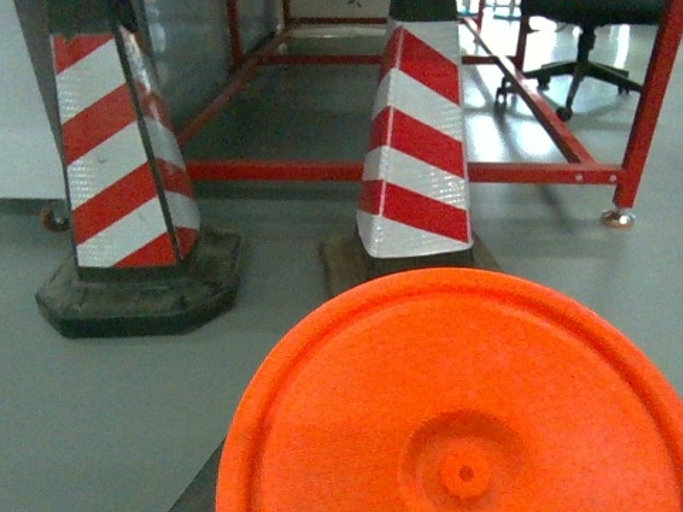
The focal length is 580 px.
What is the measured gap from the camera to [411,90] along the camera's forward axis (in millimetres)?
992

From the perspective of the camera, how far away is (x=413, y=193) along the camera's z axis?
1.06 meters

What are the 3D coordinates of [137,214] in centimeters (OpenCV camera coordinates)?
(-36.7, -7.3, 105.4)

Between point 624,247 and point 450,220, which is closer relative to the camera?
point 450,220

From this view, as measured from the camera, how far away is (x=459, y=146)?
104.0 centimetres

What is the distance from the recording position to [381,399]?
66mm

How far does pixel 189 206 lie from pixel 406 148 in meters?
0.45

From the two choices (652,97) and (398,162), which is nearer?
(398,162)

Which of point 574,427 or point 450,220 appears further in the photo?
point 450,220

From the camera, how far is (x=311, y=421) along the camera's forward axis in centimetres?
6.6

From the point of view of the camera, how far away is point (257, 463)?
6.6 cm

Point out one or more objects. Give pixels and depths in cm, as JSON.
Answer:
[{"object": "orange disc", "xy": [470, 447], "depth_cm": 6.5}]

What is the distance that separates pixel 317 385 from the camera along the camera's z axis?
0.07m

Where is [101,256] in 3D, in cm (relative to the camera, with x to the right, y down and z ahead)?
(-44.1, 0.1, 107.8)

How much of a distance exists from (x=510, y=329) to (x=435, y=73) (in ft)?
3.24

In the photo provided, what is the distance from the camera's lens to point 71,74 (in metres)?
0.96

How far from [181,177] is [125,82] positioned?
22.0cm

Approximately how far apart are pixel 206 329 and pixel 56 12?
579mm
